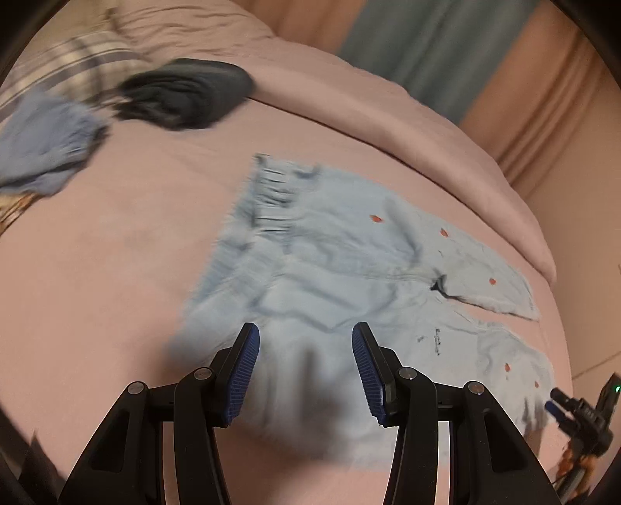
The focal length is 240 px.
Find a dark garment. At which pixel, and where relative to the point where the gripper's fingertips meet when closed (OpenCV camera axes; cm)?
(186, 93), offset (-16.1, -26.0, 10.1)

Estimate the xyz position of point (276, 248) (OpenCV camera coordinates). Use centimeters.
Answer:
(-2.8, -1.4, 22.3)

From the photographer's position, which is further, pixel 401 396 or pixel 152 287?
pixel 152 287

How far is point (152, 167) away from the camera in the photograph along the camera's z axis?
0.726ft

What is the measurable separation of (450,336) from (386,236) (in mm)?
151

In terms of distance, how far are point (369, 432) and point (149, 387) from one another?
16.7 centimetres

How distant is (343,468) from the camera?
0.430 ft

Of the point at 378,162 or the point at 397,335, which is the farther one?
the point at 378,162

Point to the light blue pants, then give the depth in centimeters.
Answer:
(349, 264), 24.6 centimeters

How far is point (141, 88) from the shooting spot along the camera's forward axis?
8.24 inches

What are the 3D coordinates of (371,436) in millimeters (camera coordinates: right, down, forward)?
(51, 140, 152)

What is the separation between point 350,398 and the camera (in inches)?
6.57

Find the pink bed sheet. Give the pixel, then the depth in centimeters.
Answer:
[116, 272], 14.9 centimeters

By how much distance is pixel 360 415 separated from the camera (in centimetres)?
16.1

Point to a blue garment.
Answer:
(46,143)

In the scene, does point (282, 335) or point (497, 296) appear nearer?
point (282, 335)

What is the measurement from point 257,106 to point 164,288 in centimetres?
40.7

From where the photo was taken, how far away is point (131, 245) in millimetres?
166

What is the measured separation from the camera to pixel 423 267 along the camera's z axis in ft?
0.960

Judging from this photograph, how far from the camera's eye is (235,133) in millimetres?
316

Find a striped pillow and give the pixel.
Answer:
(73, 65)
